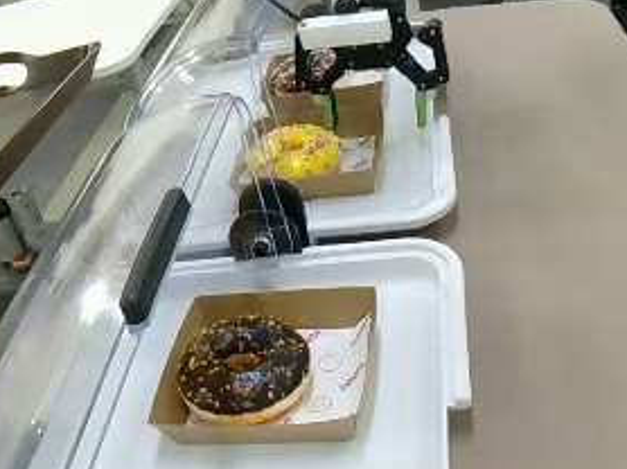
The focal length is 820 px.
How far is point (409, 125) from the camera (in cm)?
82.9
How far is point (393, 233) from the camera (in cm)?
69.1
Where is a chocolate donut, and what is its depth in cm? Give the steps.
Pixel: (244, 368)
Edge pixels: (179, 370), (310, 370)
Apparent size = 310 - 179 = 131 px
True size ≈ 9.1 cm
Depth = focal length · true size / apparent size = 820 · 9.1 / 131 = 57.0 cm
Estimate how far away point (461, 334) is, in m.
0.549
